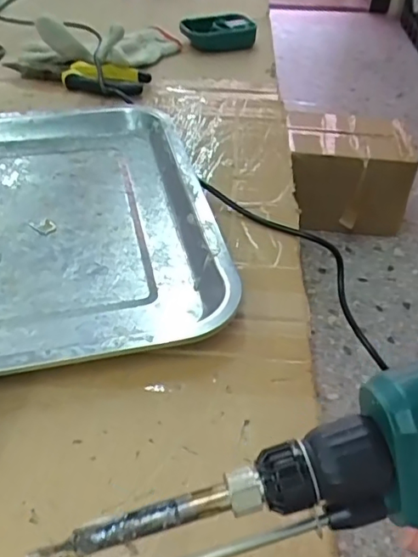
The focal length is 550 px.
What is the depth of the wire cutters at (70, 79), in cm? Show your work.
Edges: (6, 66), (151, 78)
True size ≈ 16.0 cm
Size in pixels = sqrt((151 - 6)^2 + (78 - 66)^2) = 145 px
Distance = focal length * true size / size in pixels = 550 * 16.0 / 145 = 60.7 cm
